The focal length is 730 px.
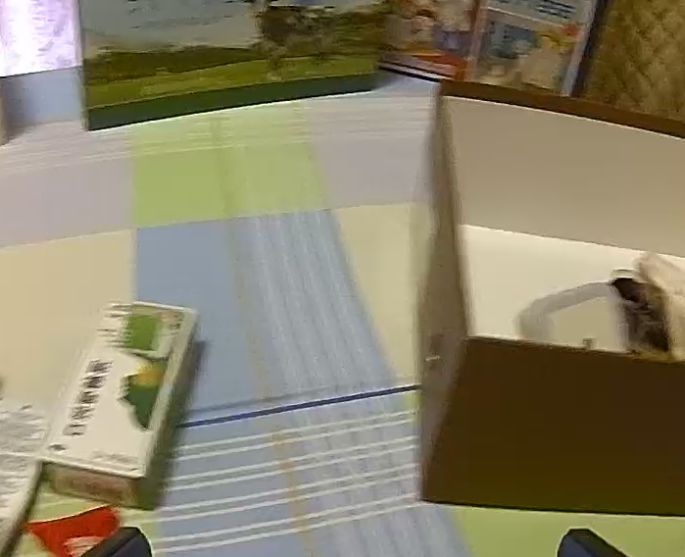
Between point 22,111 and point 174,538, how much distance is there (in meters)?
0.456

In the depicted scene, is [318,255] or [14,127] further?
[14,127]

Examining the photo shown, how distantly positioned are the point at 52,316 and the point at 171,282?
81mm

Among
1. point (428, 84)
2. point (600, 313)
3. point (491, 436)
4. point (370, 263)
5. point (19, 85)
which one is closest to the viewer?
point (491, 436)

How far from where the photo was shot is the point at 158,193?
54.2 centimetres

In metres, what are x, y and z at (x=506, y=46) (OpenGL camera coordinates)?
(0.159, 0.231, -0.687)

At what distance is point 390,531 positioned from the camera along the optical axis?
348 mm

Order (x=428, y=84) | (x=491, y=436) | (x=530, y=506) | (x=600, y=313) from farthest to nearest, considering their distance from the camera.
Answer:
(x=428, y=84) → (x=600, y=313) → (x=530, y=506) → (x=491, y=436)

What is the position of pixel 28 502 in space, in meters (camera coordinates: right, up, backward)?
(-0.161, -0.110, -0.337)

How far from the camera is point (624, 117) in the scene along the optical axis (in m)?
0.478

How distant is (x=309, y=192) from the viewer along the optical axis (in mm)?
562

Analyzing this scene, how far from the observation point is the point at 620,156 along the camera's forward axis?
1.625 feet

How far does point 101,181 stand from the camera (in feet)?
1.795

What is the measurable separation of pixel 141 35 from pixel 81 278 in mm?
223

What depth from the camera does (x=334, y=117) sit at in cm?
65.5

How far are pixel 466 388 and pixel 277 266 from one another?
218 mm

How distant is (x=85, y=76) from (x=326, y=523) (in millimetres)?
416

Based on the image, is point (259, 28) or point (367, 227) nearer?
point (367, 227)

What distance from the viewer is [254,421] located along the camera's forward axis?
0.393m

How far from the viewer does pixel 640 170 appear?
0.500 meters

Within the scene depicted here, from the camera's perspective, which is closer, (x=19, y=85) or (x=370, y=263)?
(x=370, y=263)

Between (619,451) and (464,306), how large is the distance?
0.111m

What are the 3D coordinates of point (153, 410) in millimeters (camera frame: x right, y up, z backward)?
(-95, -65, -355)
